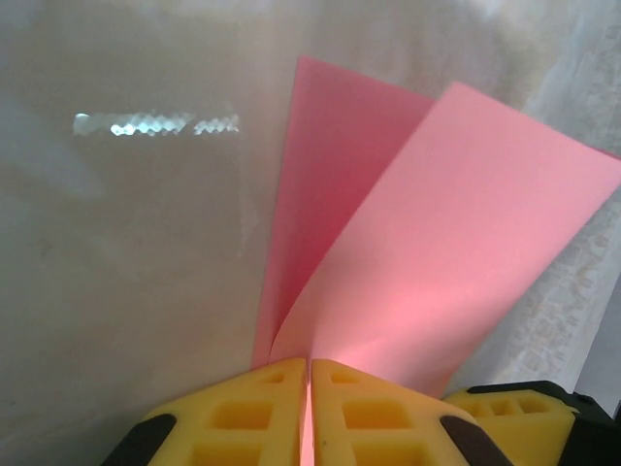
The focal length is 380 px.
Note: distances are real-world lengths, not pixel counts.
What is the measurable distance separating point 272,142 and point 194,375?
46 mm

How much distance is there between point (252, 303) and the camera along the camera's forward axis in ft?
0.251

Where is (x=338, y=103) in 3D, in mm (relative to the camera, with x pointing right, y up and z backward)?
(7, 26, -74)

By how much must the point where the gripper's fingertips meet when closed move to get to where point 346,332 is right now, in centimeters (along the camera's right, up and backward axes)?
(1.0, 0.9, -0.6)

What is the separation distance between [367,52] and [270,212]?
1.45 inches

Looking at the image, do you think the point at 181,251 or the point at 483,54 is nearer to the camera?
the point at 181,251

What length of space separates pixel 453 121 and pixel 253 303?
70 mm

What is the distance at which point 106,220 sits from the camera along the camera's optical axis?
2.11 inches

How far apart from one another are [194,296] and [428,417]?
0.044 metres

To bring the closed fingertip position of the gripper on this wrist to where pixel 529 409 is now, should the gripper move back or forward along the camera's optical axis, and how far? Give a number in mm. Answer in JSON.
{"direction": "forward", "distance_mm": 43}

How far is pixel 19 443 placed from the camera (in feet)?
0.183

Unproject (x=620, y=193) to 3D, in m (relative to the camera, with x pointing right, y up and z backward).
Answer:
(0.224, 0.030, -0.267)

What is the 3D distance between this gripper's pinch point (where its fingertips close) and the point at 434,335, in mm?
61

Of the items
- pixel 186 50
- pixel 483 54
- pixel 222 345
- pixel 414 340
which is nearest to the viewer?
pixel 186 50

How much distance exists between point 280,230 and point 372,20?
0.145 ft

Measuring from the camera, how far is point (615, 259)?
13.60 inches

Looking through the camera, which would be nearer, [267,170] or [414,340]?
[267,170]

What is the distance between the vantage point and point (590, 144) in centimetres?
18.7

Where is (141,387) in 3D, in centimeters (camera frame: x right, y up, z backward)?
(-2.8, -2.6, -6.6)

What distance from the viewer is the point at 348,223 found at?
87 millimetres

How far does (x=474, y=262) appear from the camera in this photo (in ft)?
0.449

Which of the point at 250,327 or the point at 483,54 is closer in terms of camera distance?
the point at 250,327

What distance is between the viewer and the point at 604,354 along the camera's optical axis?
1.638 ft

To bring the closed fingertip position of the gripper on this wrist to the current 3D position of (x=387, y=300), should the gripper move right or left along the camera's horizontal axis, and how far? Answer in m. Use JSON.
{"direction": "right", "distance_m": 0.023}

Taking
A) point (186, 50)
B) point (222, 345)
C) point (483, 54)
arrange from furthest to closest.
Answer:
1. point (483, 54)
2. point (222, 345)
3. point (186, 50)

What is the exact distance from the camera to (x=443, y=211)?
11.1 centimetres

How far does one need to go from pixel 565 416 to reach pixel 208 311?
0.422 ft
